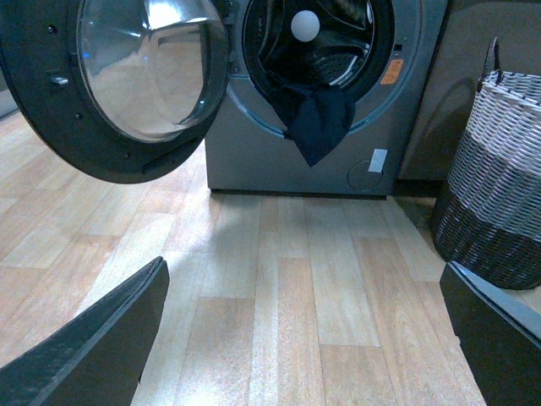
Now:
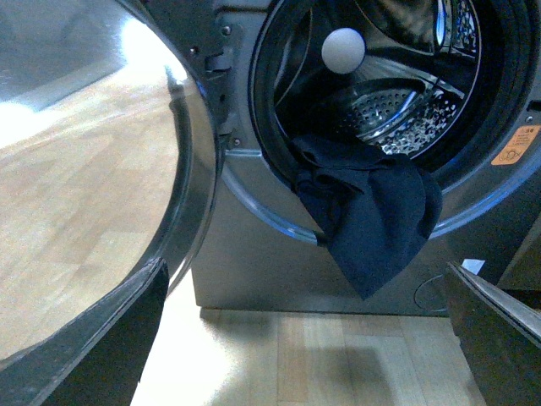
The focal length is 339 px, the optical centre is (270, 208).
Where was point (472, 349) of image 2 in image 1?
on the gripper
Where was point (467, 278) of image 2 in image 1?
on the gripper
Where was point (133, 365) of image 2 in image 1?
on the gripper
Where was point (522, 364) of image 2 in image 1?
on the gripper
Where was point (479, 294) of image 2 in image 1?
on the gripper
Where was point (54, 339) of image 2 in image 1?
on the gripper
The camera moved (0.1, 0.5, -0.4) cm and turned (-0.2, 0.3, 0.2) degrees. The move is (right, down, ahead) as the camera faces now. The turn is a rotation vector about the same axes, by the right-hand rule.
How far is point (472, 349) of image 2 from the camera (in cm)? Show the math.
Match in image 1: it moves with the camera, so can't triangulate
Depth ≈ 8.6 cm
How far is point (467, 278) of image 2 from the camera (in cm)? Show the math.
Match in image 1: it moves with the camera, so can't triangulate
Depth ≈ 8.8 cm
